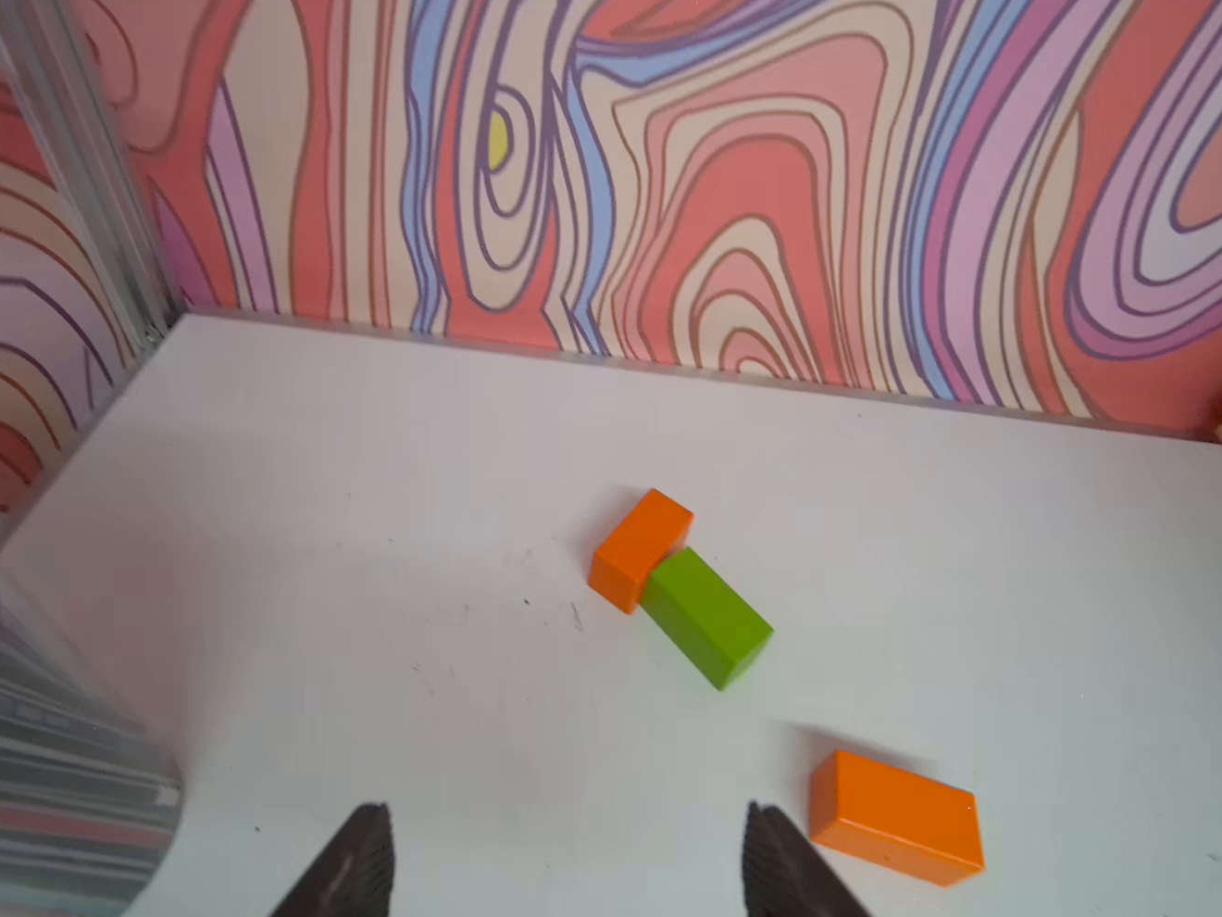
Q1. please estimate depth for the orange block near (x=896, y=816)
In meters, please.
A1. Around 0.255 m

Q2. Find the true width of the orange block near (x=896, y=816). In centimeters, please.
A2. Around 3.9 cm

